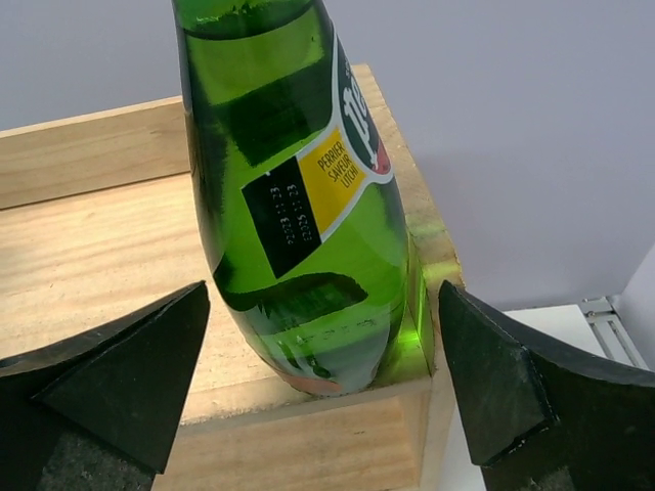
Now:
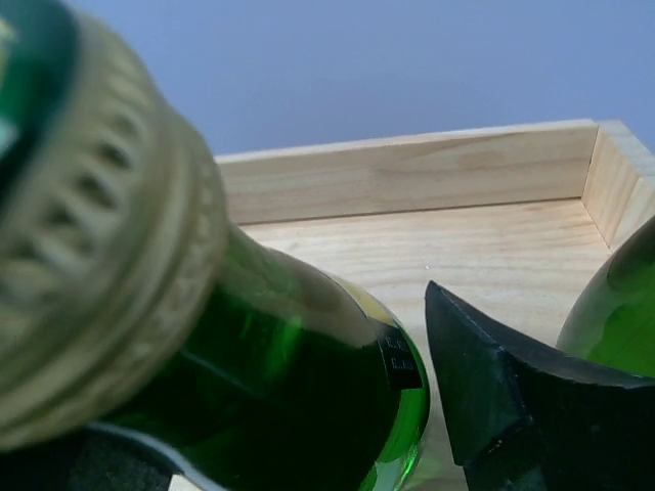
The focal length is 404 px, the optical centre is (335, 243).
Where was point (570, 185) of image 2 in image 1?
hidden
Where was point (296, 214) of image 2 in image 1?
[94, 184]
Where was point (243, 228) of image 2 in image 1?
[40, 206]
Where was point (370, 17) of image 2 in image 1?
out of view
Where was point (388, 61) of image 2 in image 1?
hidden
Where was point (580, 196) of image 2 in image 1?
hidden
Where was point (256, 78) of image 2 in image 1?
[50, 51]
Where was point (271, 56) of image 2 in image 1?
[59, 26]
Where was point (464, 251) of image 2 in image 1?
hidden
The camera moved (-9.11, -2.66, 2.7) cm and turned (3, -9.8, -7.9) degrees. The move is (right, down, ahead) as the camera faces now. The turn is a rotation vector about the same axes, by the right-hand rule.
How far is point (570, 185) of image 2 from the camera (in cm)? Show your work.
In image 1: hidden, so can't triangulate
Estimated depth ≈ 26.4 cm
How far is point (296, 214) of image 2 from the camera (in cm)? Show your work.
In image 1: (94, 184)
Lens distortion: small
Without the rotation = (94, 184) rotated by (-3, 9.8, 7.9) degrees = (189, 184)
Shift in x = 189 - 296 = -107 px
Pixels from centre = 189 - 335 = -146 px
Depth = (focal length · move right - pixels from centre · move ahead) / shift = (404 · (-9.11) - (-146) · 2.7) / (-107) = (-3680.44 - (-394.2)) / (-107) = -3286.24 / (-107) = 30.7 cm
